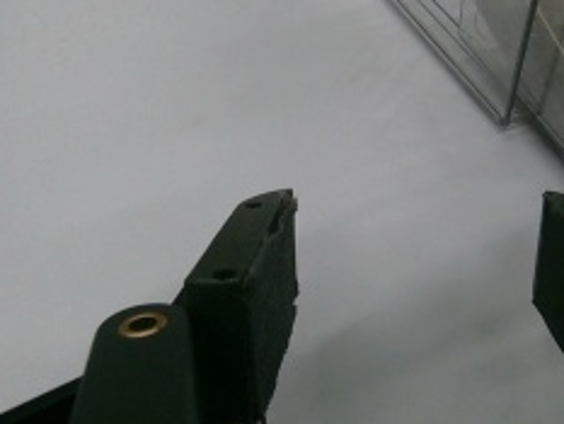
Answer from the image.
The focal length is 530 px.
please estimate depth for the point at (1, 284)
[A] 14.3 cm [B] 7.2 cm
A
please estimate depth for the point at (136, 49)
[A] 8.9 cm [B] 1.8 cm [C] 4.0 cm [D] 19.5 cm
D
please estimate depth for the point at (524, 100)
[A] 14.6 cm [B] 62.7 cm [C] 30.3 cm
A
